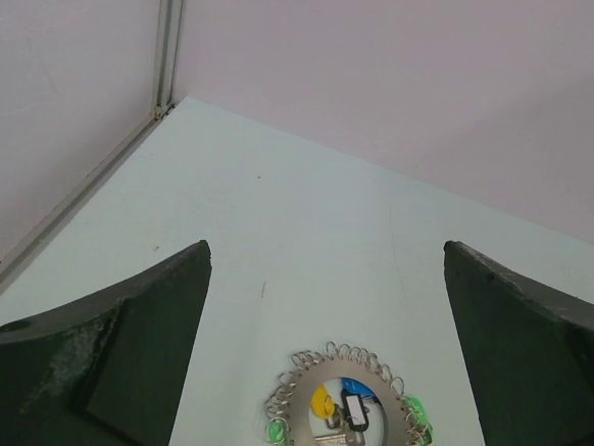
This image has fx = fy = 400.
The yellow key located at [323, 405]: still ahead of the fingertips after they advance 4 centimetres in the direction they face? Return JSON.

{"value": false}

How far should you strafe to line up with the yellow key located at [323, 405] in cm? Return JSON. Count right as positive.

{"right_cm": -0.5}

